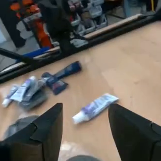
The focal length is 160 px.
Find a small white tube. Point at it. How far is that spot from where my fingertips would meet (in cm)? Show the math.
Where the fingertips would meet: at (85, 109), depth ~ 10.9 cm
Small white tube: at (94, 108), depth ~ 30.7 cm
Ahead = object depth - fingertip depth = 30.7 - 10.9 = 19.8 cm
Right of the fingertips ~ 3.8 cm
Down from the fingertips ~ 3.2 cm
Straight-line distance = sqrt(ahead**2 + right**2 + down**2) = sqrt(19.8**2 + 3.8**2 + 3.2**2) = 20.4 cm
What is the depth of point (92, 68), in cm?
47.2
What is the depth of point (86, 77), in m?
0.439
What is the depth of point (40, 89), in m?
0.462
